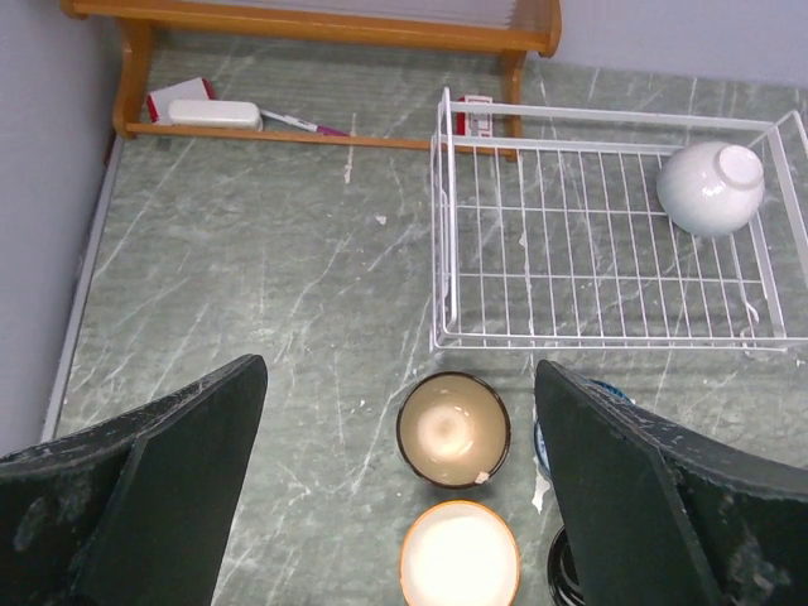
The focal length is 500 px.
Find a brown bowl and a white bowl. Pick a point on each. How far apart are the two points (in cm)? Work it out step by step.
Brown bowl: at (452, 426), depth ~ 53.0 cm
White bowl: at (711, 182), depth ~ 55.0 cm
Offset in the image plane ~ 39.8 cm
Depth offset = 55.0 - 53.0 = 2.0 cm
Distance = sqrt(offset in the image plane**2 + depth offset**2) = sqrt(39.8**2 + 2.0**2) = 39.9 cm
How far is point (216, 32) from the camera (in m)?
0.664
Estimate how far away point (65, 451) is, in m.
0.082
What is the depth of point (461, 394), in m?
0.516
